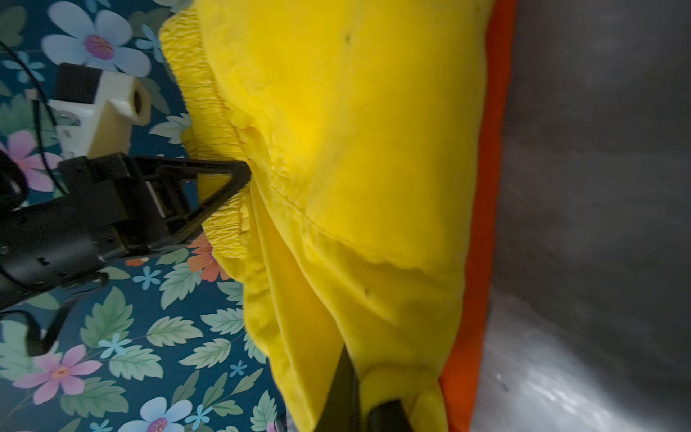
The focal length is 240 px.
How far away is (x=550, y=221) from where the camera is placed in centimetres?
8.0

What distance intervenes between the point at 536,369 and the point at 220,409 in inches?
20.75

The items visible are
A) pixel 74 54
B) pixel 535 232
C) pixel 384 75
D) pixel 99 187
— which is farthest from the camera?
pixel 74 54

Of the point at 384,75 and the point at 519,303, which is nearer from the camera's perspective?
the point at 384,75

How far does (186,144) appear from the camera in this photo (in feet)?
0.698

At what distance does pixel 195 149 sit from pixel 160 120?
19.6cm

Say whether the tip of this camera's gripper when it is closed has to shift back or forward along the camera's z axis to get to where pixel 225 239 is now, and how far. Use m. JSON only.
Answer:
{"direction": "forward", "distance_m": 0.119}

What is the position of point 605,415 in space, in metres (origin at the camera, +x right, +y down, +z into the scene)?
(0.074, 0.059, 0.073)

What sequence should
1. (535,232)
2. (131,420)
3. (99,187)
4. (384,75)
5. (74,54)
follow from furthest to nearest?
1. (131,420)
2. (74,54)
3. (99,187)
4. (535,232)
5. (384,75)

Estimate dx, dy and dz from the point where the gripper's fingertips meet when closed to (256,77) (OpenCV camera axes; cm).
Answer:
(-5.0, -11.1, 2.3)

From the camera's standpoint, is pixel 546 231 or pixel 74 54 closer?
pixel 546 231

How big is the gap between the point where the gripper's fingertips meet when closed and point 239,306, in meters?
0.390

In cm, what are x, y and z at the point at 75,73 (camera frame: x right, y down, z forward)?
(-21.3, -9.3, 17.9)

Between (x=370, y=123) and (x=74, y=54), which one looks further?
(x=74, y=54)

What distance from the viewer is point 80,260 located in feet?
0.488

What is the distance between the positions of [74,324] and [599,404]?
0.503 metres

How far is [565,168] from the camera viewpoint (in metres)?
0.075

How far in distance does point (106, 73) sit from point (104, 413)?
423 mm

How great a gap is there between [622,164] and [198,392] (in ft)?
1.827

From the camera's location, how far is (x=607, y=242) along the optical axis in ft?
0.228

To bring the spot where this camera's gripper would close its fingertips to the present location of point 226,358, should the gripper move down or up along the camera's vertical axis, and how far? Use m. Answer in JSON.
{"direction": "down", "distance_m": 0.188}

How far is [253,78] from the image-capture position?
0.121m

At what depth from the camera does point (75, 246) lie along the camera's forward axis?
5.71 inches

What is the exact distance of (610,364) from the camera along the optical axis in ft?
0.234

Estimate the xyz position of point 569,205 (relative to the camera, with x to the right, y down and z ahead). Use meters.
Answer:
(0.065, -0.001, 0.076)

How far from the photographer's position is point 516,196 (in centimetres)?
8.7
